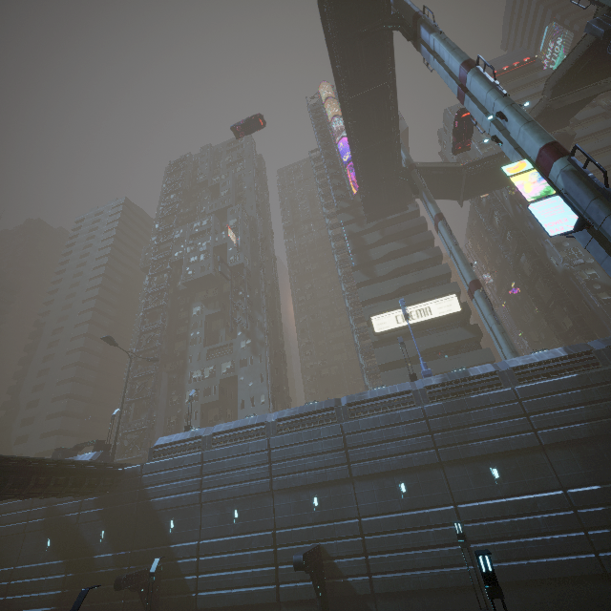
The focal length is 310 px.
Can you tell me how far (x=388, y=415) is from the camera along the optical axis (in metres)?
22.2

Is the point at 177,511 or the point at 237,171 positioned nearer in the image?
the point at 177,511

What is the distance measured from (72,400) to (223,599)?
48903 millimetres

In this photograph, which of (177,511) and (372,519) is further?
(177,511)

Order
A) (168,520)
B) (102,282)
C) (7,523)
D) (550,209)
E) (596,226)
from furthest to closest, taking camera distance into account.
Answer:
(102,282)
(7,523)
(168,520)
(550,209)
(596,226)

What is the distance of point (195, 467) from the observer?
982 inches

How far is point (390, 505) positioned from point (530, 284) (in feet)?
113

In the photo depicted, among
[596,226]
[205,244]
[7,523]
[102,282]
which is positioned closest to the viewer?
[596,226]

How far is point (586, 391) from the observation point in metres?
19.2

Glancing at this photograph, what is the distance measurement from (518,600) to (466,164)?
130 ft

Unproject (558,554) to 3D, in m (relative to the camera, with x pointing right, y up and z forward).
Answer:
(13.51, -13.25, 16.28)

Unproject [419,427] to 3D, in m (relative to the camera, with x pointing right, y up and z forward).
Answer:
(7.91, -8.44, 21.19)

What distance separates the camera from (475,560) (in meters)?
17.2

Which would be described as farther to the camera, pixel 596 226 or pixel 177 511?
pixel 177 511

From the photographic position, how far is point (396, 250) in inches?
1695

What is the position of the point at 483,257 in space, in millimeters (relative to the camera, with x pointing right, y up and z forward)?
(31927, 8645, 54781)

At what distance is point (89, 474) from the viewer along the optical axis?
78.8 feet

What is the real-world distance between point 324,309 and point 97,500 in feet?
182

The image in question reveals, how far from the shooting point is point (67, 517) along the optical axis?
26453 mm

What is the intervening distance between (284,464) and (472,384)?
15010 mm

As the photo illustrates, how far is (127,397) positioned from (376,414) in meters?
39.6

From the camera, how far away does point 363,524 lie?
19.6 meters

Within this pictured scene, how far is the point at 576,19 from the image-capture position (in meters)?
58.2
